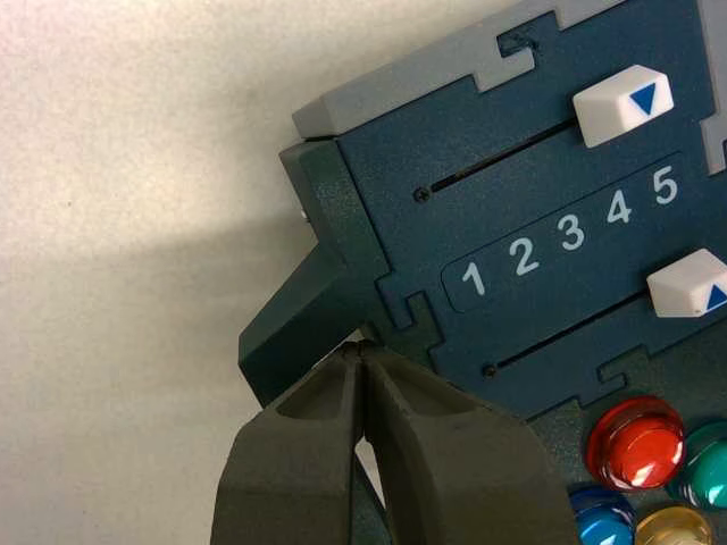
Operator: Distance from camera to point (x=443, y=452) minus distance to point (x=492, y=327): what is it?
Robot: Estimated -0.06 meters.
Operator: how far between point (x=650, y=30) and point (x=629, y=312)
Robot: 0.07 meters
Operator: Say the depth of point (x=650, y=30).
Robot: 0.13 meters, roughly.
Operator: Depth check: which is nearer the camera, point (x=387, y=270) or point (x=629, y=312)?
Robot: Point (x=387, y=270) is the nearer one.
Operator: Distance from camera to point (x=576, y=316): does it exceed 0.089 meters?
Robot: Yes.
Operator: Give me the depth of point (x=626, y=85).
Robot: 0.11 meters or so.
